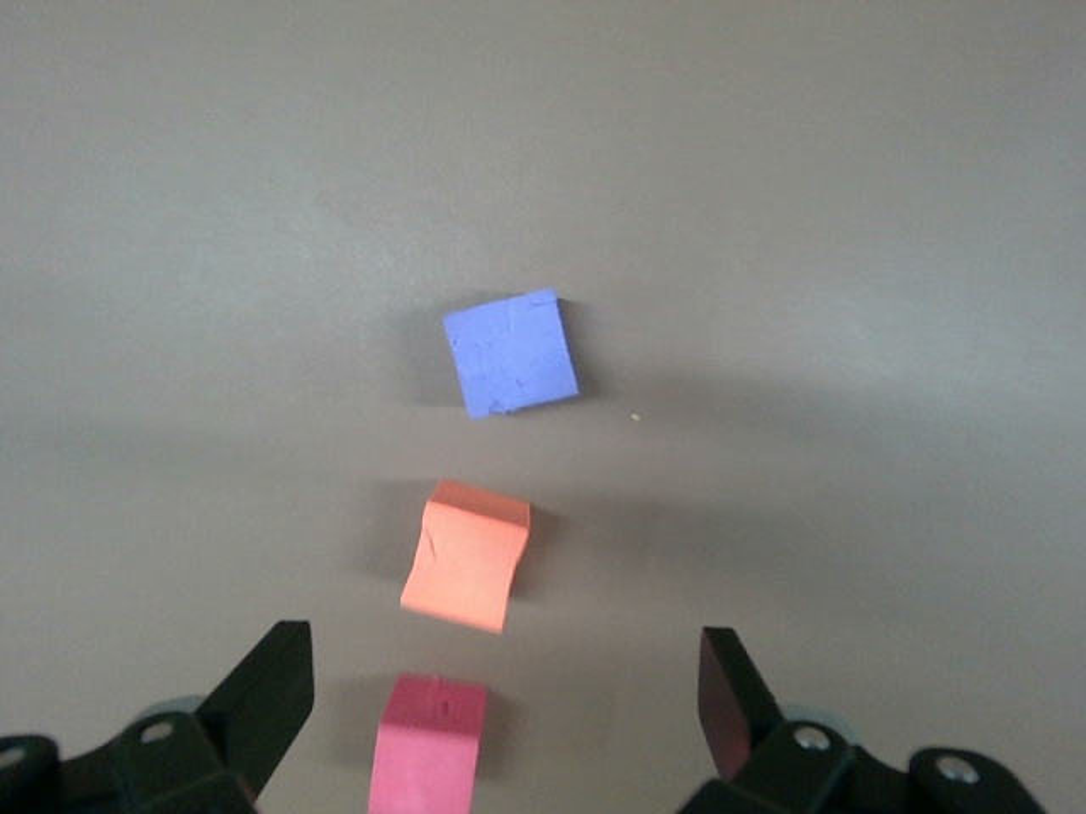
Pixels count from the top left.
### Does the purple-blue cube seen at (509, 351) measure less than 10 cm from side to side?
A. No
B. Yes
B. Yes

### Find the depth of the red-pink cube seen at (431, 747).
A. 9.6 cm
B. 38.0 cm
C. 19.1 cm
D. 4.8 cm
B. 38.0 cm

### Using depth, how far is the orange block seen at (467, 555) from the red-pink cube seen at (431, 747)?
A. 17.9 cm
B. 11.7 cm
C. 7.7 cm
B. 11.7 cm

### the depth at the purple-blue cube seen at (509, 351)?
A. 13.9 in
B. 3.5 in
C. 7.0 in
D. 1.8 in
A. 13.9 in

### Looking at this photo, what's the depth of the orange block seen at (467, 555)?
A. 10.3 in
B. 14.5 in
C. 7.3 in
B. 14.5 in

